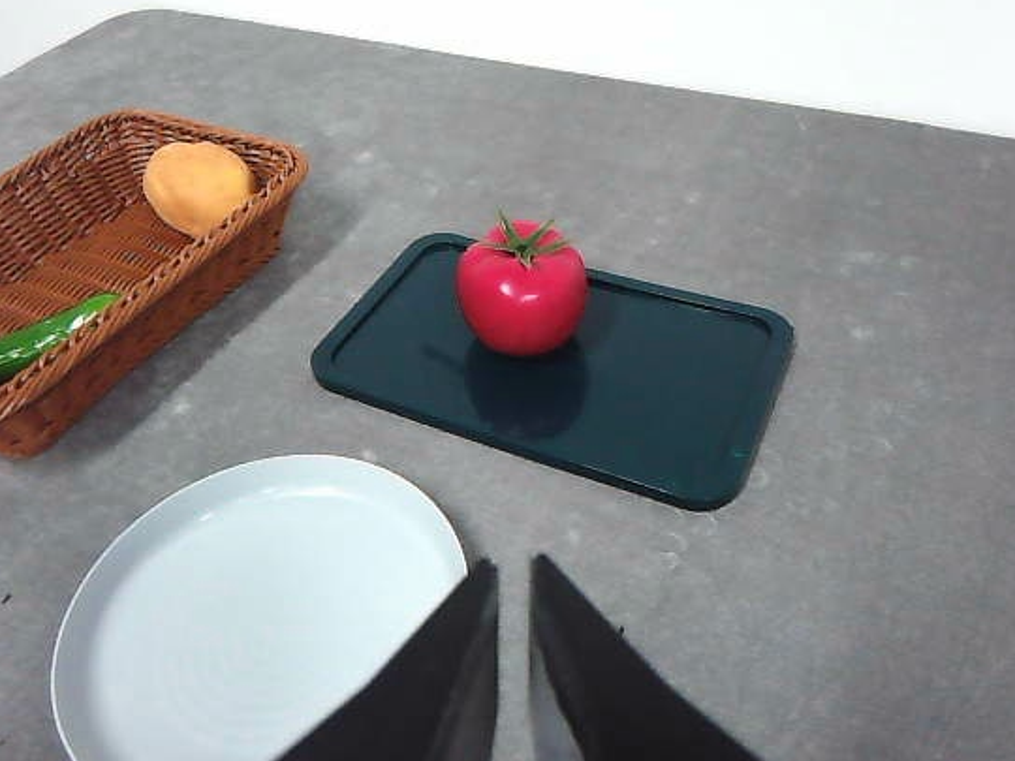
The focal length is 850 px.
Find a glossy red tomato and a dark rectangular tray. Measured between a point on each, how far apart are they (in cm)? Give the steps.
Glossy red tomato: pixel (521, 277), depth ≈ 47.3 cm
Dark rectangular tray: pixel (651, 404), depth ≈ 48.4 cm
Offset in the image plane ≈ 10.3 cm
Depth offset = 48.4 − 47.3 = 1.1 cm
Straight-line distance = √(offset in the image plane² + depth offset²) = √(10.3² + 1.1²) = 10.4 cm
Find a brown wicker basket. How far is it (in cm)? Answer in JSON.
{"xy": [62, 230], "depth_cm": 61.4}
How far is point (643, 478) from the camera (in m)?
0.45
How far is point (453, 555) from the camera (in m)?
0.40
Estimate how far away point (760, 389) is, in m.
0.48
